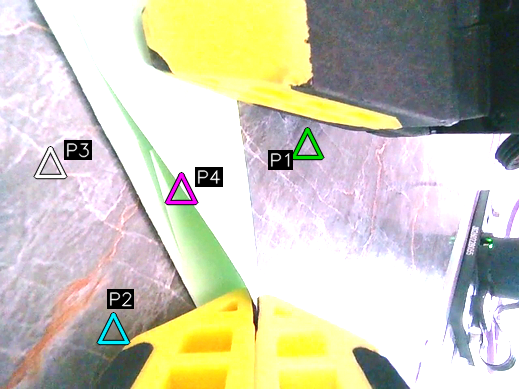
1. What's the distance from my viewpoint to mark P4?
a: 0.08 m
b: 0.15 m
a
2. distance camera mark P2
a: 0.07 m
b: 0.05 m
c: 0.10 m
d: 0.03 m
a
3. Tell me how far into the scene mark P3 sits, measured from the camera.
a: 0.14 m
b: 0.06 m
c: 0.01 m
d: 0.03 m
b
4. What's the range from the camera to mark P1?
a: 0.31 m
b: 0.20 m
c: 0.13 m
c
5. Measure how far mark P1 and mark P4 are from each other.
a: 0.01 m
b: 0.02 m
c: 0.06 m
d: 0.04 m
c
